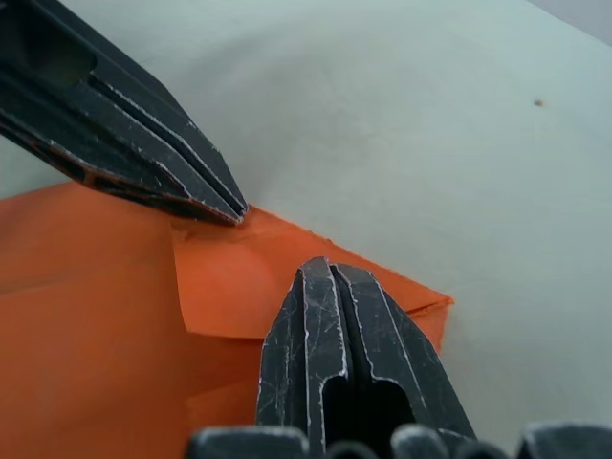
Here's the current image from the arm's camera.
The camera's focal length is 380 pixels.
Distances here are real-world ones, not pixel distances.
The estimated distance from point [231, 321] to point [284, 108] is 3.7 inches.
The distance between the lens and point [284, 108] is 6.1 inches.
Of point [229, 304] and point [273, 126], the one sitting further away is point [273, 126].
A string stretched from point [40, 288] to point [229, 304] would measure 2.1 inches.
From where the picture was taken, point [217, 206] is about 4.1 inches away.
